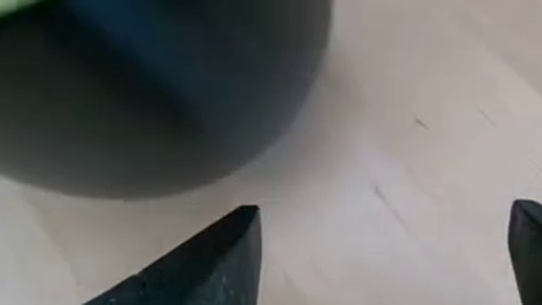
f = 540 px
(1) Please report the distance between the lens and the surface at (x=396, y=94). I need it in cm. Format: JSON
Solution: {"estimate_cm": 16.6}
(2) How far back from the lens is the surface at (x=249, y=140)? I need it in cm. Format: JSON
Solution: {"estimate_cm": 12.7}
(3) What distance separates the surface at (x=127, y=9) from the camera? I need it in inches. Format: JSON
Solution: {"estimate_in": 3.1}
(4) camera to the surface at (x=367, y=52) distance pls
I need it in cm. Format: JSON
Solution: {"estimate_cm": 17.2}
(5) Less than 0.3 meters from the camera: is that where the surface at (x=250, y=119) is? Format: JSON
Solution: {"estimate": true}
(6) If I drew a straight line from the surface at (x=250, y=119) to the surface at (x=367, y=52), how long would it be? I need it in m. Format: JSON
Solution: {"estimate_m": 0.069}
